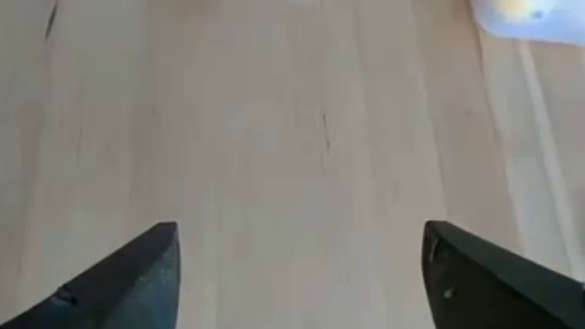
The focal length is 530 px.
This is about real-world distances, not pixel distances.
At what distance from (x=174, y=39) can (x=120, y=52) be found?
3.3cm

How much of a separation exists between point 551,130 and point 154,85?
270 millimetres

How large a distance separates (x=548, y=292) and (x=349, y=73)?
10.94 inches

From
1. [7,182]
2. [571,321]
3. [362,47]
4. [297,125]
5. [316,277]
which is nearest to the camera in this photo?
[571,321]

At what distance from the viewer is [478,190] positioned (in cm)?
33.9

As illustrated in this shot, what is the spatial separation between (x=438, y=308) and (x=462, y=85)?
0.293 m

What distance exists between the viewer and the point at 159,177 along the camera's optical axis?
277 millimetres

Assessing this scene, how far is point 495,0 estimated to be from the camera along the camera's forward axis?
1.243ft

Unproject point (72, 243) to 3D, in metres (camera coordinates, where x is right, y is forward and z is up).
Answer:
(-0.108, 0.250, -0.039)

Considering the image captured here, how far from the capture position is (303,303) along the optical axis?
276 mm

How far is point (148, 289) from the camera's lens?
0.080 metres

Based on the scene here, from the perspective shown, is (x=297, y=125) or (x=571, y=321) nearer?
(x=571, y=321)

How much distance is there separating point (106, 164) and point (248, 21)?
0.131m

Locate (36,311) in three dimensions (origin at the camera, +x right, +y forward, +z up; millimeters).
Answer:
(-34, 67, -19)

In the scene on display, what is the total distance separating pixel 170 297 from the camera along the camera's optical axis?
9.4cm

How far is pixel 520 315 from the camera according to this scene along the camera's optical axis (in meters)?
0.075

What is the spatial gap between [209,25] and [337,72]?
0.282ft

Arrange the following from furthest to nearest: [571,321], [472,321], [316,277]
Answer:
[316,277] > [472,321] > [571,321]

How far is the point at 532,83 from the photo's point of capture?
39.0 centimetres

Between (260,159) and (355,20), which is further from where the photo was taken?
(355,20)

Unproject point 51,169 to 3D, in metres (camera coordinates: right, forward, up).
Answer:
(-0.124, 0.260, -0.002)

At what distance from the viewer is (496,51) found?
1.286 feet

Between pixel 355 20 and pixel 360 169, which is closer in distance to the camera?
pixel 360 169
